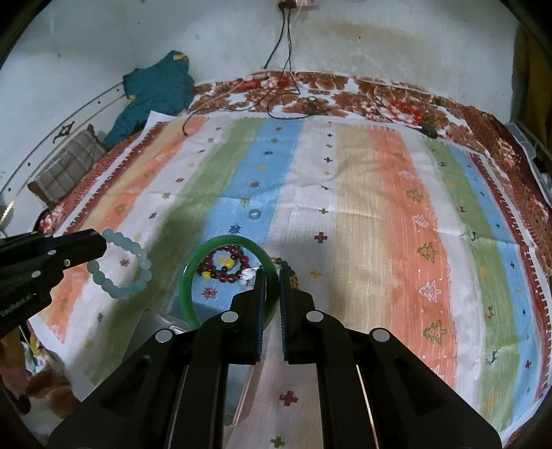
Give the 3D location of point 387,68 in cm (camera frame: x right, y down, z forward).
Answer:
(48.6, -68.2, 63.5)

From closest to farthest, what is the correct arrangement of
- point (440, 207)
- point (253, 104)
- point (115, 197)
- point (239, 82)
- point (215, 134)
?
point (440, 207), point (115, 197), point (215, 134), point (253, 104), point (239, 82)

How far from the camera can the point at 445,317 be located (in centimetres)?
21.5

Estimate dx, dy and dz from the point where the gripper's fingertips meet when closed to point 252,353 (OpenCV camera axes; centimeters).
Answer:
(-0.9, 0.8, -6.5)

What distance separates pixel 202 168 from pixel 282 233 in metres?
0.276

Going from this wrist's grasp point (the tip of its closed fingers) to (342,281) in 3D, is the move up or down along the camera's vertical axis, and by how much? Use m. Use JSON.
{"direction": "down", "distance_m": 0.040}

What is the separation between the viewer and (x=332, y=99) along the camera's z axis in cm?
66.9

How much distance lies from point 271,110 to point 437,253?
2.163 feet

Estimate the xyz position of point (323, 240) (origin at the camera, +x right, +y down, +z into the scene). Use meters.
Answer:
(0.074, 0.023, 0.319)

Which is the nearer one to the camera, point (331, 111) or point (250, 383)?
point (250, 383)

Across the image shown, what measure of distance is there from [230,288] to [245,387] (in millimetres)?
148

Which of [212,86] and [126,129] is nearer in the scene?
[126,129]

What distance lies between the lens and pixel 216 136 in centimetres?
57.1

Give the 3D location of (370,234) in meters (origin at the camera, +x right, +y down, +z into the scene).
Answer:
(0.153, 0.014, 0.318)

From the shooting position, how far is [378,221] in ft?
1.094

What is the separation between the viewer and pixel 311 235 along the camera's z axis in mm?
327

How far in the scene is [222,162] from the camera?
483mm

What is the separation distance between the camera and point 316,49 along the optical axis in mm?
670

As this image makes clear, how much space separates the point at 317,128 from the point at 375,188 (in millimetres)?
279

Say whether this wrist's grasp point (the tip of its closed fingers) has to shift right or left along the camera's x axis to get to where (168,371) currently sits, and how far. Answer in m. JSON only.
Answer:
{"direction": "left", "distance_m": 0.036}

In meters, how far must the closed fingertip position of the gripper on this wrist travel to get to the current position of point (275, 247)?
0.194

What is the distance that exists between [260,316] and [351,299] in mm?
215

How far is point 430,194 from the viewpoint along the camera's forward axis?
36.6cm

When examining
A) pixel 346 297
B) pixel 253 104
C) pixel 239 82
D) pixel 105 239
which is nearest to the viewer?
pixel 105 239

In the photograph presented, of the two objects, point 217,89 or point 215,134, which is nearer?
point 215,134

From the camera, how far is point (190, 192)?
423 millimetres

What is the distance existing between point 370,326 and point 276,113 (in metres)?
0.671
